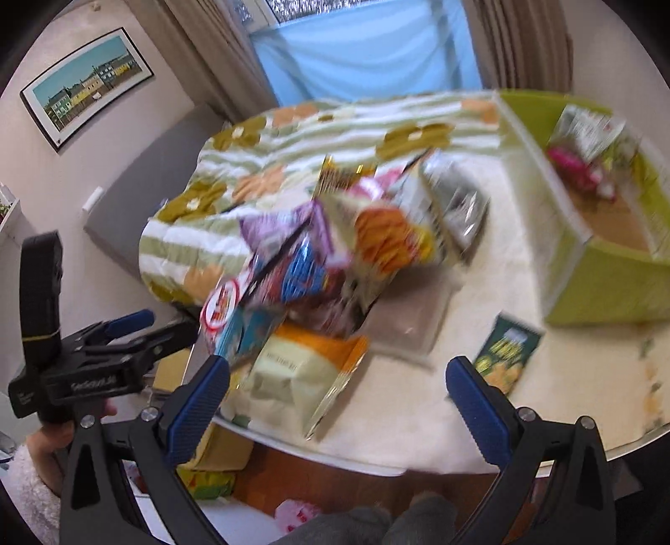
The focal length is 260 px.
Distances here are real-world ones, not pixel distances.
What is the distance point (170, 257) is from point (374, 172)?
853mm

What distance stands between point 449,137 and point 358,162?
32.3 centimetres

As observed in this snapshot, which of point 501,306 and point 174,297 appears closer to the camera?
point 501,306

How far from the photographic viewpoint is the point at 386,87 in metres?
1.168

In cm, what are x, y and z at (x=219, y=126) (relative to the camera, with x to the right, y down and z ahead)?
(-74.9, -101.9, 128.9)

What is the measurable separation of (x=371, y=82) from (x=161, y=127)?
1264 millimetres

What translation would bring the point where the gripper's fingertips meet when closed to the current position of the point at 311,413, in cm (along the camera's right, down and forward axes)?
(-2.2, 7.4, 7.4)

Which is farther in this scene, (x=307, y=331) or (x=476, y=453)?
(x=307, y=331)

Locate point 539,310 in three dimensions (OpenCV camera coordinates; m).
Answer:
(0.208, 0.025, 0.200)

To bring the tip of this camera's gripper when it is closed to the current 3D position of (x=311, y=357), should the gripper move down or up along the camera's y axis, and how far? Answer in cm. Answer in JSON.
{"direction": "down", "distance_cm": 2.5}

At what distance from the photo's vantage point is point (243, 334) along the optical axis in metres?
0.245

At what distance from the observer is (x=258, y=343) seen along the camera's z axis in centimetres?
26.5

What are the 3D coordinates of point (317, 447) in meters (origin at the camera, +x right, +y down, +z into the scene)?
(-0.018, 0.155, 0.211)

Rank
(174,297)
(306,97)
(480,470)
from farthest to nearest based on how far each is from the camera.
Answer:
(306,97) > (174,297) > (480,470)

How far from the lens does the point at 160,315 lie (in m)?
1.085

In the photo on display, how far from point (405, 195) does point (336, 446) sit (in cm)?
24.1

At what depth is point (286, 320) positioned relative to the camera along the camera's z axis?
0.895ft

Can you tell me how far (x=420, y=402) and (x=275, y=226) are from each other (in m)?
0.251

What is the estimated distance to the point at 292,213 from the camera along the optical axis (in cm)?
31.4

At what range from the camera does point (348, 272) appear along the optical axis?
0.804 feet

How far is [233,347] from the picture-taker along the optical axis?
22.9 cm

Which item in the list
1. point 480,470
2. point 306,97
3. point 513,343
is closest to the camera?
point 480,470

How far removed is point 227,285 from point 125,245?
0.978 metres

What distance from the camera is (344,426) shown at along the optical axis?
217mm

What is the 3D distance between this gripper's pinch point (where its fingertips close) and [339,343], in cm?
10.3

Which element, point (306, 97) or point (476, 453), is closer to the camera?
point (476, 453)

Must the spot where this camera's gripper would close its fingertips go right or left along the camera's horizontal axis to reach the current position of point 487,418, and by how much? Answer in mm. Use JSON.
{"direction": "right", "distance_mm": 51}
